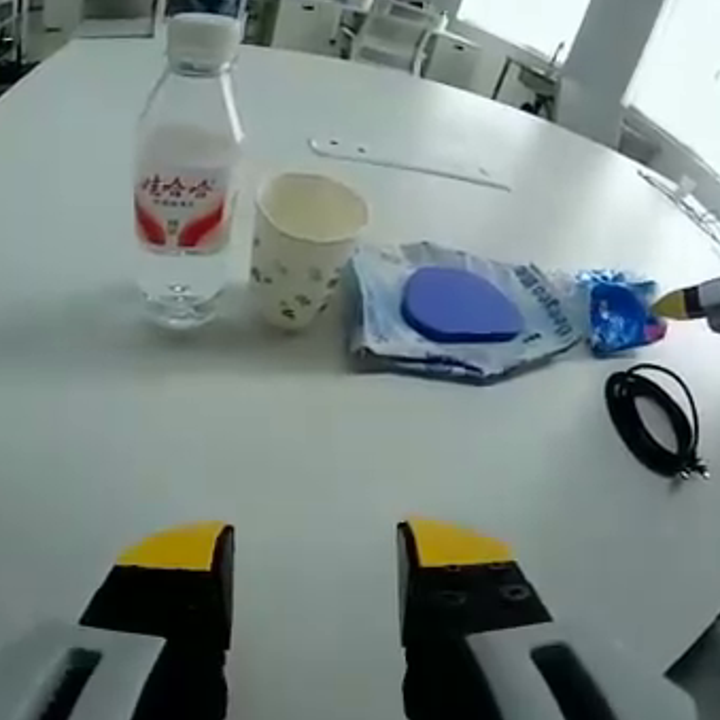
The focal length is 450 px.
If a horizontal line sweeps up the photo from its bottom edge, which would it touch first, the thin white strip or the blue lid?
the blue lid
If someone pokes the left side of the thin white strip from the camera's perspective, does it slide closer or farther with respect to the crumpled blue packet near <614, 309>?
closer
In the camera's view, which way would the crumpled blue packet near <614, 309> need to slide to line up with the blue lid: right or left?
left
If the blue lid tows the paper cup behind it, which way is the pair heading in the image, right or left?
right
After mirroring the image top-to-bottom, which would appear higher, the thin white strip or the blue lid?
the blue lid
